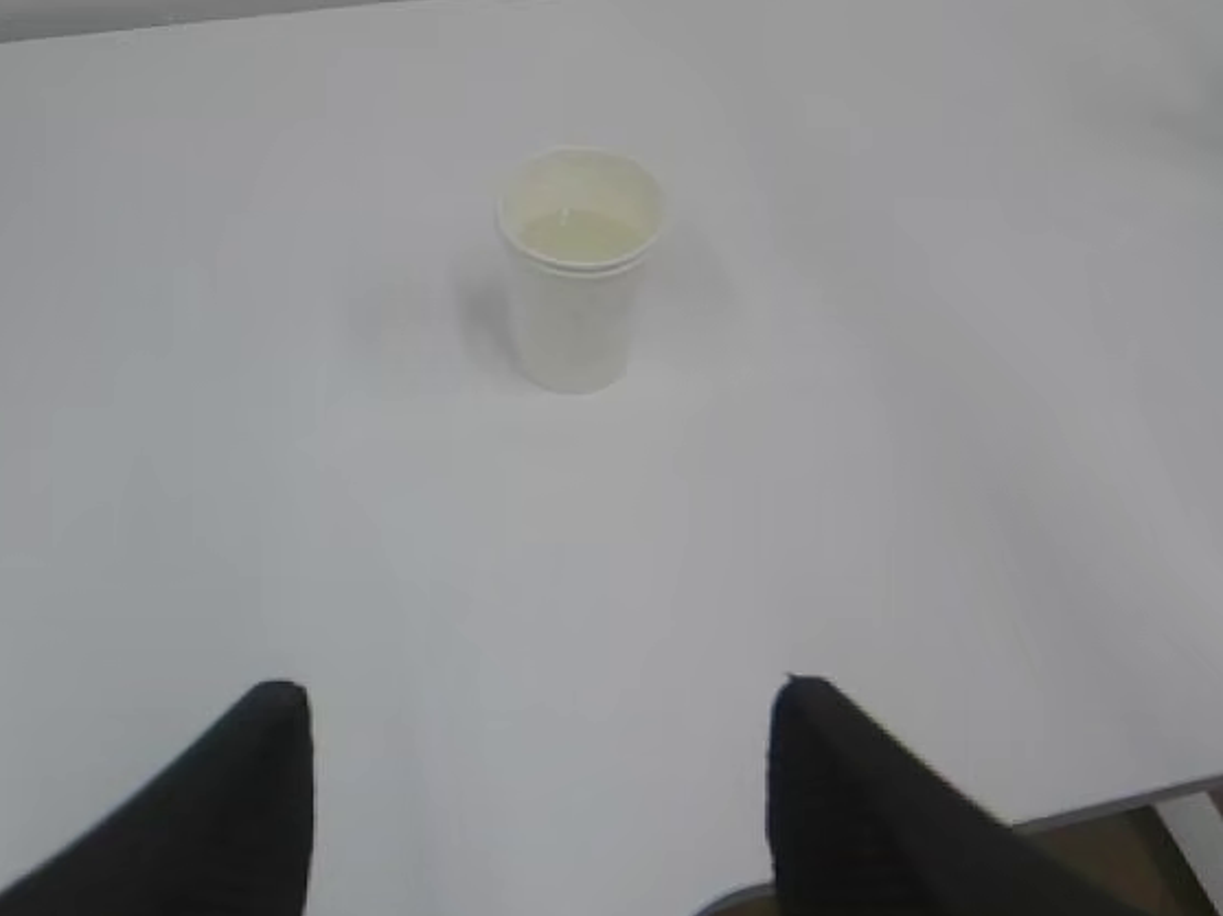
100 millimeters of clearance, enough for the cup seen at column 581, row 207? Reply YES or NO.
YES
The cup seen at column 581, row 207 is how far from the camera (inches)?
Approx. 18.0 inches
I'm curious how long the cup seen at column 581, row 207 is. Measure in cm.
Approx. 10.0 centimeters
